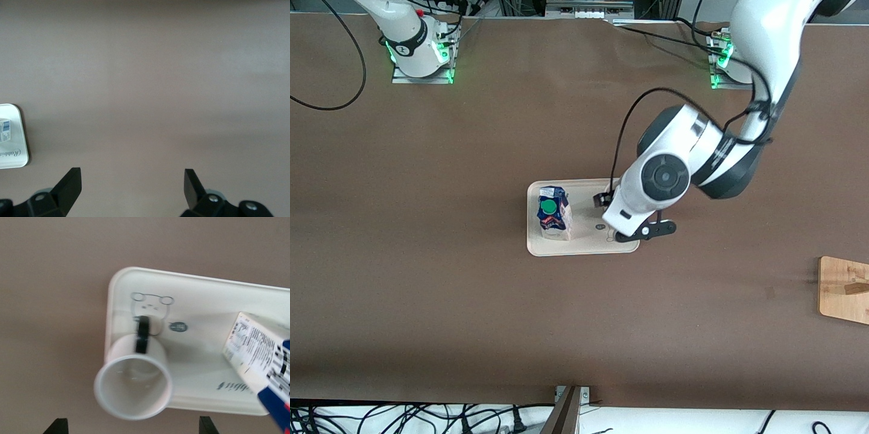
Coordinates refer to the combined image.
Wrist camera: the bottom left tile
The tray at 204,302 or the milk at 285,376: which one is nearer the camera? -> The milk
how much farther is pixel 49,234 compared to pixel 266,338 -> Approx. 3.9 cm
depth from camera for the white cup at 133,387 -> Approx. 34.6 cm
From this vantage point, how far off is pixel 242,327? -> Approx. 30.9 cm
